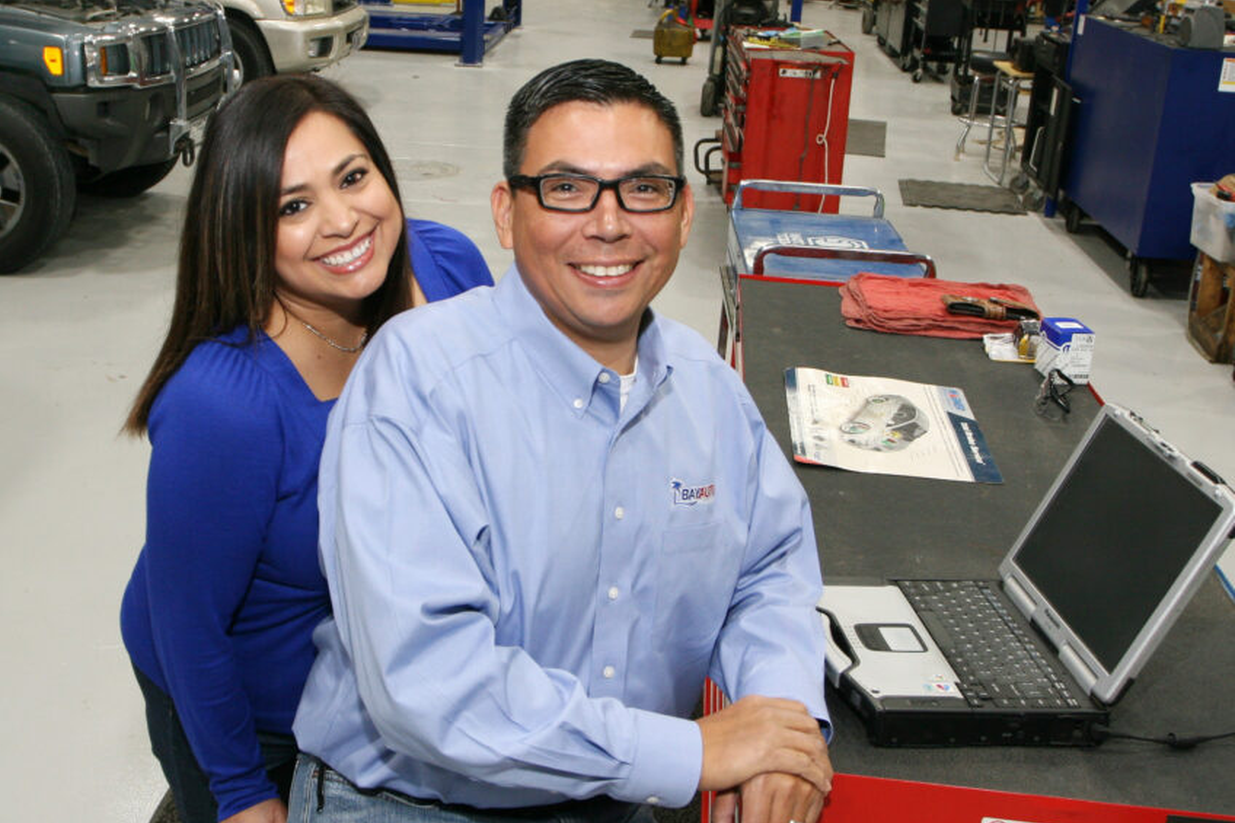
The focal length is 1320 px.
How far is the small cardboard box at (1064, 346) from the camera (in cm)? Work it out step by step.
Edges: (1071, 318), (1072, 383)
Physical size ~ 14.6 cm
Size in the image = sqrt((1072 - 1071)**2 + (383 - 318)**2) = 65 px
Depth = focal length * physical size / size in the image = 1320 * 14.6 / 65 = 296.5 cm
